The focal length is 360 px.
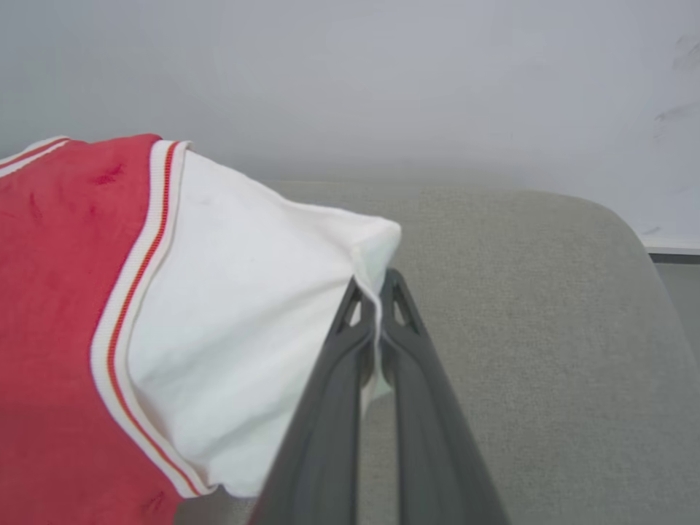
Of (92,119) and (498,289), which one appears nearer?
(498,289)

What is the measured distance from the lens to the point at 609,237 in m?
0.35

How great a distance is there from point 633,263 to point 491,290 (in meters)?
0.16

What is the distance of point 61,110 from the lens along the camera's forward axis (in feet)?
1.66

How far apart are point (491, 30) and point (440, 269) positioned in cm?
27.7

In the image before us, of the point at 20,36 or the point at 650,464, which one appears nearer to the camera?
the point at 650,464

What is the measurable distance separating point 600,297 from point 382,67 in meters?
0.34

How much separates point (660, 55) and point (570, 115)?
0.11 m

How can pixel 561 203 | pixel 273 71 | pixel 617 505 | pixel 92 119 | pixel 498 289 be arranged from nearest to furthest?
pixel 617 505 < pixel 498 289 < pixel 561 203 < pixel 273 71 < pixel 92 119

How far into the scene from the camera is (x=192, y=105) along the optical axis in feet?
1.59

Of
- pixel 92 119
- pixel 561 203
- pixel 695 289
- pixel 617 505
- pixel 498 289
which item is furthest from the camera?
pixel 695 289

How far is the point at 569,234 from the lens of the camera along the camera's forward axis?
1.145ft

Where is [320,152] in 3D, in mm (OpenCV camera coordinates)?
(-44, -165, 536)

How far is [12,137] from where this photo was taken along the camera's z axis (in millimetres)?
553

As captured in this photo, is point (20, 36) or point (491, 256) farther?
point (20, 36)

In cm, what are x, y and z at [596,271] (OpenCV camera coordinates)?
(23.6, 0.9, 32.3)

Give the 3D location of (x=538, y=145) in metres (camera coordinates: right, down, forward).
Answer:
(0.272, -0.170, 0.494)

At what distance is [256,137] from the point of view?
521mm

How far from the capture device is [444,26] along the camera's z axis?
1.234ft

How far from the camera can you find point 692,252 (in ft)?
2.04

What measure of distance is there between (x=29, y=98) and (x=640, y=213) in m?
0.98

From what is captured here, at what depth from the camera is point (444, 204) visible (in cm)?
37.2

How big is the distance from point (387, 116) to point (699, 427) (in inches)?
17.93
